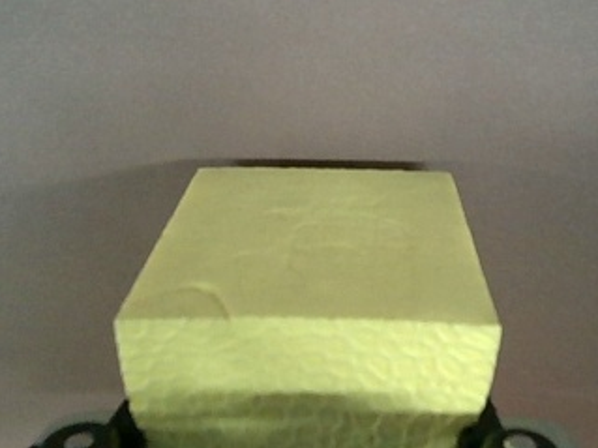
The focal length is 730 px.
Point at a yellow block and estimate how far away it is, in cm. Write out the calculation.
Position in the image: (310, 328)
Edge pixels: (120, 368), (493, 368)
Apparent span = 493 - 120 = 373 px
Actual span ≈ 5.9 cm
Distance = focal length × actual span / apparent span = 730 × 5.9 / 373 = 11.5 cm
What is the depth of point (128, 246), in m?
0.186
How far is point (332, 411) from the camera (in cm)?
11.6
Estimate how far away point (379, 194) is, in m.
0.156
